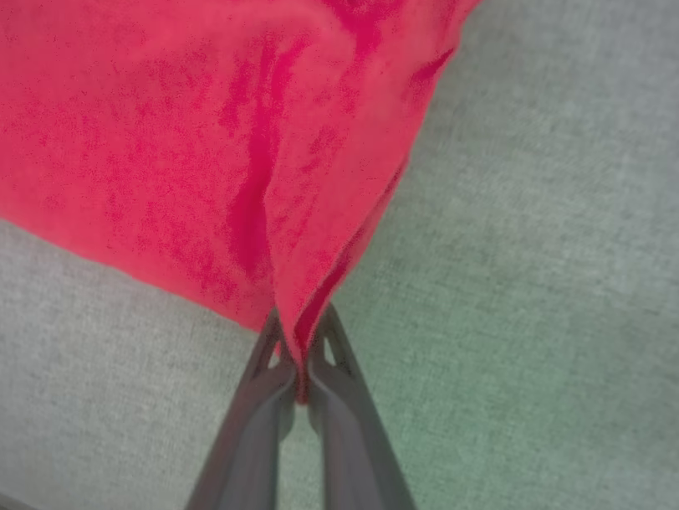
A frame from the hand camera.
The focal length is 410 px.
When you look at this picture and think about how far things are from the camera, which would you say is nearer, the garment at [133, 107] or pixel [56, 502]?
The garment at [133, 107]
